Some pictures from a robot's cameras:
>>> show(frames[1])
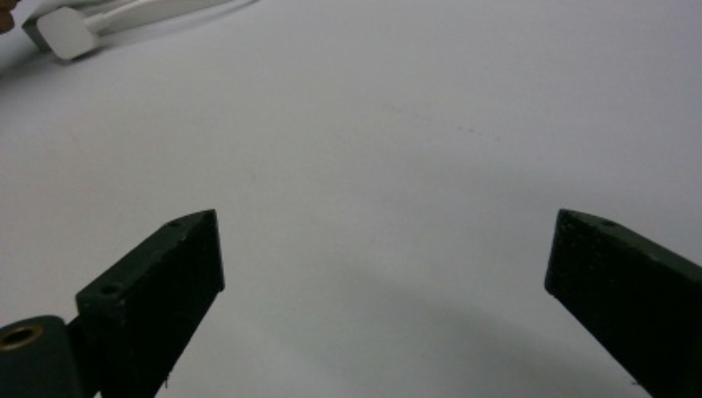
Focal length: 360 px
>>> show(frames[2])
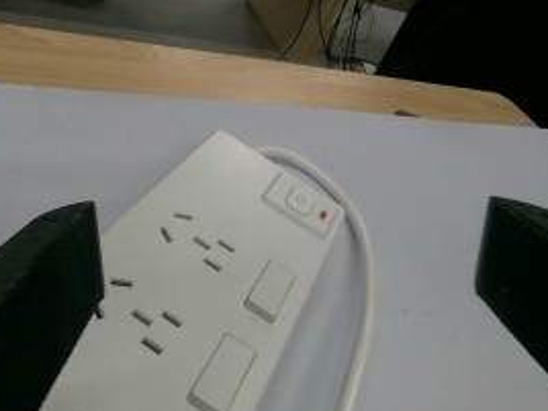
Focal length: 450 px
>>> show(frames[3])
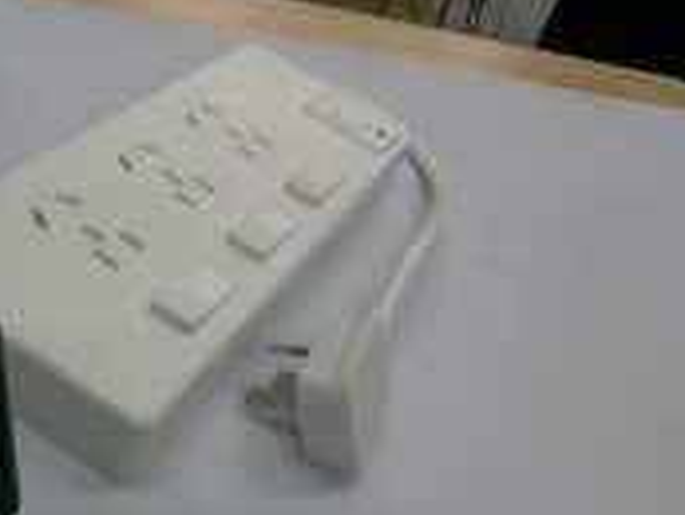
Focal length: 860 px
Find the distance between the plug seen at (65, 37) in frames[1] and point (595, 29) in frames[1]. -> 16 inches
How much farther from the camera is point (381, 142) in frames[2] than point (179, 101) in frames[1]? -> 4 inches
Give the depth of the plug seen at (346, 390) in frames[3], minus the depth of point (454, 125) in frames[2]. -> -8 inches
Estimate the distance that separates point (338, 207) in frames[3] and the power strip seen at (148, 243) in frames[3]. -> 3 inches
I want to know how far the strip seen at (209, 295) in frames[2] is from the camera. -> 7 inches
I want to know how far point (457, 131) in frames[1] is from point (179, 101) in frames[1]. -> 8 inches
